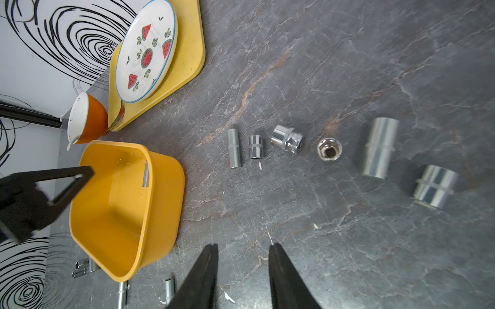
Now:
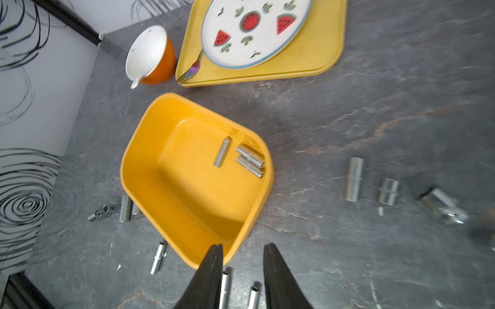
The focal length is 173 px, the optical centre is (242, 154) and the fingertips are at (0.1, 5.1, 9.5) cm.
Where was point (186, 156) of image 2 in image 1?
[127, 189]
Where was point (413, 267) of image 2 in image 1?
[292, 203]
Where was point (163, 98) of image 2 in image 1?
[88, 147]
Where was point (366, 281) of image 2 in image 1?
[265, 233]
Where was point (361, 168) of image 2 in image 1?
[235, 136]
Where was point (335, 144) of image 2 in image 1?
[220, 125]
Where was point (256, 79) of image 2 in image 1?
[160, 100]
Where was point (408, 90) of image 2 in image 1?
[254, 58]
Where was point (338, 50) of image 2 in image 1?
[203, 50]
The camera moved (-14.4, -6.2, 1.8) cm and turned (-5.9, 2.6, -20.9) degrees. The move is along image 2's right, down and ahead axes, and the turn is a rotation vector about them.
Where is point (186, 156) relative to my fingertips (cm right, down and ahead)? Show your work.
Same point in image 1: (127, 189)
Lens distortion: small
Without the rotation = (127, 189) rotated by (5.9, -2.6, 20.9) degrees = (114, 126)
Parallax in x = 114 - 186 = -72 px
Pixels from centre = 114 - 242 = -128 px
Depth = (focal length * move right - pixels from centre * move ahead) / parallax = (173 * (-14.4) - (-128) * 1.8) / (-72) = (-2491.2 - (-230.4)) / (-72) = -2260.8 / (-72) = 31.4 cm
Right of the camera = (x - centre x) * depth / focal length = (186 - 242) * 31.4 / 173 = -10.2 cm
Down from the camera = (y - centre y) * depth / focal length = (156 - 154) * 31.4 / 173 = 0.4 cm
Offset = (right, down, depth) - fingertips = (-10.2, 0.4, 31.4) - (0.1, 5.1, 9.5) = (-10.3, -4.7, 21.9) cm
Between the fingers? no
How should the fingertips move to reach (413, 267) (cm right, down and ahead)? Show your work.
Same point in image 1: (292, 203)
Lens distortion: small
Without the rotation = (292, 203) rotated by (5.9, -2.6, 20.9) degrees = (266, 197)
Parallax in x = 266 - 413 = -147 px
Pixels from centre = 266 - 242 = 24 px
Depth = (focal length * move right - pixels from centre * move ahead) / parallax = (173 * (-14.4) - 24 * 1.8) / (-147) = (-2491.2 - 43.2) / (-147) = -2534.4 / (-147) = 17.2 cm
Right of the camera ≈ 17.1 cm
Down from the camera ≈ 10.6 cm
Offset = (right, down, depth) - fingertips = (17.1, 10.6, 17.2) - (0.1, 5.1, 9.5) = (17.0, 5.5, 7.7) cm
Between the fingers? no
